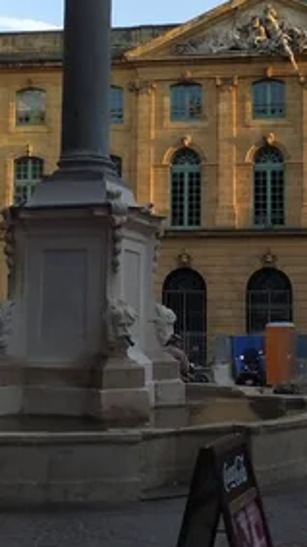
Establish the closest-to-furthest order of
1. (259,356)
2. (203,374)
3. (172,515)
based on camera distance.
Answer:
(172,515) < (203,374) < (259,356)

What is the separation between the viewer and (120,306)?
1100 cm

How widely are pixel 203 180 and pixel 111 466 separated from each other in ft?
121

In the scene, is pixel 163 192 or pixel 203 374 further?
pixel 163 192

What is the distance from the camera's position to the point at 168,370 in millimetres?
12310

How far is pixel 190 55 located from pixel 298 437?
3716 centimetres

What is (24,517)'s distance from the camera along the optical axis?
8584 mm

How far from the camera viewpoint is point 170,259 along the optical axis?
44.7 meters

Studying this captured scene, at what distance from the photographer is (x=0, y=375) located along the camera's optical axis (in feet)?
37.3

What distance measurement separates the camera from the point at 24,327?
450 inches

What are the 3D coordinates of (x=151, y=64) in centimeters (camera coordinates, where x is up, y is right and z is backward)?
(1019, -11, -4581)

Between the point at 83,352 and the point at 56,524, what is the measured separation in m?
3.18

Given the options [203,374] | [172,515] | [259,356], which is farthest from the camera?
[259,356]

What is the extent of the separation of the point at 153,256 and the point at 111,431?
12.7 ft

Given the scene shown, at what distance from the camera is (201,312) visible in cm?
4480

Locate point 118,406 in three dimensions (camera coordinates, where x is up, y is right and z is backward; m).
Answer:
(-1.49, -0.38, -10.79)

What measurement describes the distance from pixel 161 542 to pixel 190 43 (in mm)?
40302

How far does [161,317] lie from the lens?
12357 mm

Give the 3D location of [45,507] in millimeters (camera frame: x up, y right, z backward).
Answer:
(-2119, -977, -8864)

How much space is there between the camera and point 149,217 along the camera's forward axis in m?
12.2

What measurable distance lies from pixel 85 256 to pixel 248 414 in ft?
10.0

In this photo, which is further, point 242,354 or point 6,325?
point 242,354

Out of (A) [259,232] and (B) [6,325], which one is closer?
(B) [6,325]
